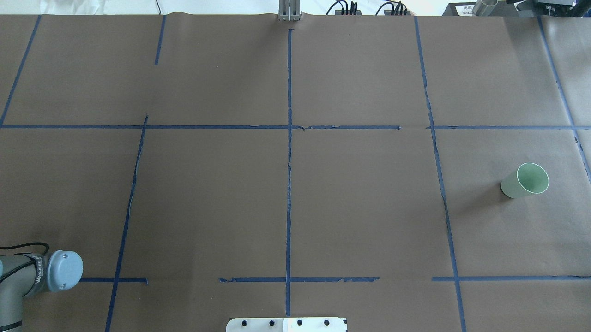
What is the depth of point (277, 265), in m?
0.766
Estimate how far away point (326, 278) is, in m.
0.759
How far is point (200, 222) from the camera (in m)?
0.801
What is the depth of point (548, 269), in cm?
76.9
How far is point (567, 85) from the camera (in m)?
0.948
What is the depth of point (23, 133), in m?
0.889
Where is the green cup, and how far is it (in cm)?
(530, 177), 80.6 cm
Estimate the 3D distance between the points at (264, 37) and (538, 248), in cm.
94.6
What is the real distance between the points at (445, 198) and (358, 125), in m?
0.295
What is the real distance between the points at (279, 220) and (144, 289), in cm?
34.6
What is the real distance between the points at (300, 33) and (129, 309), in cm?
88.9
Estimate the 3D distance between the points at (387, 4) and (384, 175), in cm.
69.5
